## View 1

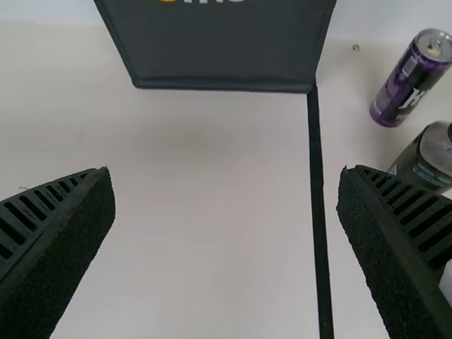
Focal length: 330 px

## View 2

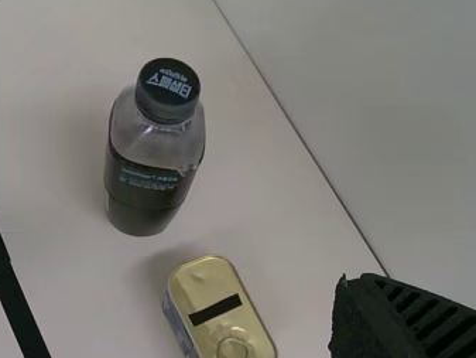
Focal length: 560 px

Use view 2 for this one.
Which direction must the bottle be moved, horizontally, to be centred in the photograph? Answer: right
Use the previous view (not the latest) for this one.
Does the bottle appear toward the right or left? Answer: right
